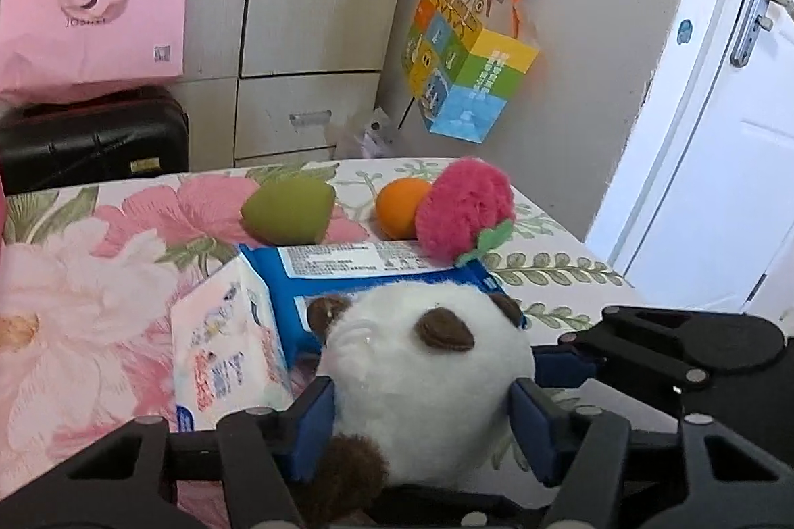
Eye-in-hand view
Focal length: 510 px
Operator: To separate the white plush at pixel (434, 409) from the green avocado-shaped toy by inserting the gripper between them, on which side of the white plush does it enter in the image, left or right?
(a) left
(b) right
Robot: a
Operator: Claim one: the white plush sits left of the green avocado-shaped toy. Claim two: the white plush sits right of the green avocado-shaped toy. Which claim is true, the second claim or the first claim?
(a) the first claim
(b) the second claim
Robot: b
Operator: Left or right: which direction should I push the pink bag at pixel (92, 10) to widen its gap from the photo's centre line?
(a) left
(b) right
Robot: a
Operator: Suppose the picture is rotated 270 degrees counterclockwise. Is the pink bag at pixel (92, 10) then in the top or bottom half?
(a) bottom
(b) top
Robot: b
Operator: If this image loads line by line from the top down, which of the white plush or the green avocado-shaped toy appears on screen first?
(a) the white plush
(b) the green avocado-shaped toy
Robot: b
